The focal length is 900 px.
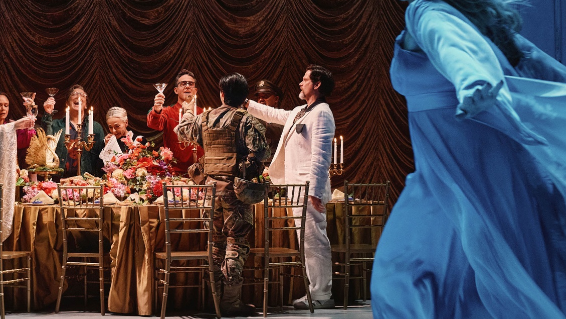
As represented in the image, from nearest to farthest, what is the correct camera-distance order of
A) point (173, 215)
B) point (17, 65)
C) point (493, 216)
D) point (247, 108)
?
point (493, 216)
point (173, 215)
point (247, 108)
point (17, 65)

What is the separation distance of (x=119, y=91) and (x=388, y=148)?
308cm

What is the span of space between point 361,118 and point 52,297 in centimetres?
457

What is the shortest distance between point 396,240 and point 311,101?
4.61 m

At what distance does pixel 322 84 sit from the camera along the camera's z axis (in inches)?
277

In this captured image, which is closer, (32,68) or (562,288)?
(562,288)

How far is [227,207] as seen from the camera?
21.0 feet

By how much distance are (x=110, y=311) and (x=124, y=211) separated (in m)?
0.74

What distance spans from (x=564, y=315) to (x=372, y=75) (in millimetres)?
7859

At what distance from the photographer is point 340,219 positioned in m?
7.52

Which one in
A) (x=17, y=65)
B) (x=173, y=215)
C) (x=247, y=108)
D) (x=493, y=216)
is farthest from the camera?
(x=17, y=65)

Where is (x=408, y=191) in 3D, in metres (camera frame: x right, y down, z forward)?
(0.36, 0.09, 2.60)

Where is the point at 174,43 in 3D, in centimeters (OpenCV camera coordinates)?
(-122, -130, 1001)

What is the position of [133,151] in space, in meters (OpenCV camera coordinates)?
(-1.17, -0.06, 6.98)

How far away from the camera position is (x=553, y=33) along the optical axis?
203 inches

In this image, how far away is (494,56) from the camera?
2.31m

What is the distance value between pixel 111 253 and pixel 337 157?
230cm

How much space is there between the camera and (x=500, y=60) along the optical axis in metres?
2.49

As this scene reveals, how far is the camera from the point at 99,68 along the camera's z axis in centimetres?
987

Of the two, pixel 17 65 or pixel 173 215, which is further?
pixel 17 65

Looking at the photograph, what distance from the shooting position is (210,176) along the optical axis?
645 cm

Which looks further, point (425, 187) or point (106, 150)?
point (106, 150)

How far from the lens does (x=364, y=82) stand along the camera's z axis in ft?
33.1
